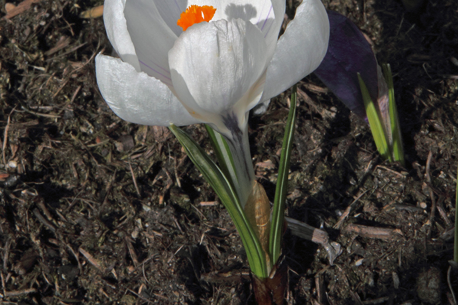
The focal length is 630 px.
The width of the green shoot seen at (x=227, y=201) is 0.4 cm.
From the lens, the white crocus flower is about 13.0 cm away.
